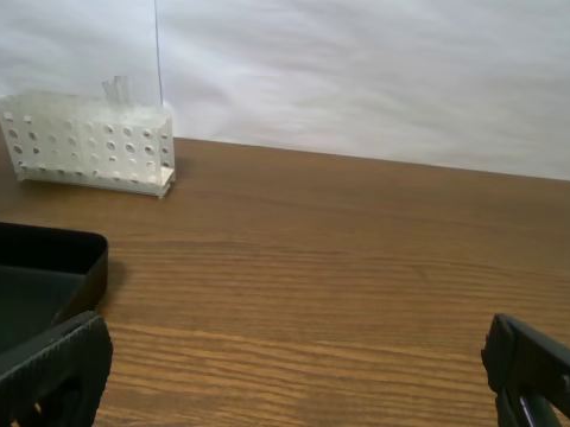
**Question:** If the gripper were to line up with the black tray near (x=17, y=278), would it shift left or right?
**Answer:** Left

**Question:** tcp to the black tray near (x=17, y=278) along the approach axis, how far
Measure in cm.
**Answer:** 19.0 cm

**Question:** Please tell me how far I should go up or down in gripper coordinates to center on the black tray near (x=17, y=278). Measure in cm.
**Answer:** 13.0 cm down

